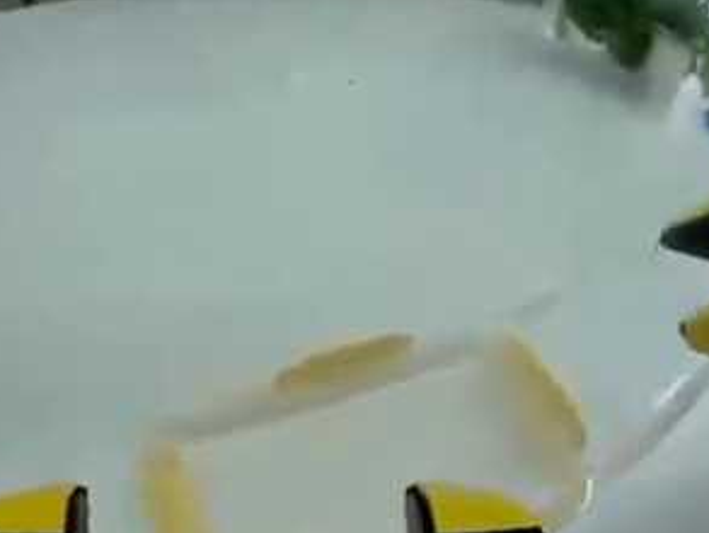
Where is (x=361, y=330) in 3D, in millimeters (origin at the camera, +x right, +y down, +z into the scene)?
(4, 34, 272)

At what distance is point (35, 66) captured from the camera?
55.6cm

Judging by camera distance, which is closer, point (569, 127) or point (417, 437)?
point (417, 437)

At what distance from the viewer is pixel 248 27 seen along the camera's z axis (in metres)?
0.751

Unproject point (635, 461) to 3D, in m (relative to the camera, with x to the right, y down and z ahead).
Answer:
(0.151, 0.099, 0.225)

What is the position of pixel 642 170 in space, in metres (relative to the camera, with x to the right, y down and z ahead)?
(0.340, -0.104, 0.523)

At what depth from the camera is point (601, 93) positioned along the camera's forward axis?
0.747 meters

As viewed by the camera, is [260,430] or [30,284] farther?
[30,284]

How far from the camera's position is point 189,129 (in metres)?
0.434

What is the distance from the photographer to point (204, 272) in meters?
0.289

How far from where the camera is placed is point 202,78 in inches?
21.29

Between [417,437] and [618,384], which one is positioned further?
[618,384]

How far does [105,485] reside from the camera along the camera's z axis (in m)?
0.179

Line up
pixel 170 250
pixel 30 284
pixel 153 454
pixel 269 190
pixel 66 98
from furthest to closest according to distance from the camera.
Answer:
pixel 66 98, pixel 269 190, pixel 170 250, pixel 30 284, pixel 153 454

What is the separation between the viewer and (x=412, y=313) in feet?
0.944

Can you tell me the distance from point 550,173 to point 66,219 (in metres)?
0.418

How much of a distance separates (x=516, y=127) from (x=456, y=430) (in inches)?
16.10

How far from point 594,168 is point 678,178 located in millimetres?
151

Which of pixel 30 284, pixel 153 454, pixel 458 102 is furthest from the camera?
pixel 458 102

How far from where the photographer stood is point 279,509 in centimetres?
18.8

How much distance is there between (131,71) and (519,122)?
0.463 m

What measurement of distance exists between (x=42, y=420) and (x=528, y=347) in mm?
255

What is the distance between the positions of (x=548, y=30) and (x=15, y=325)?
4.113 ft
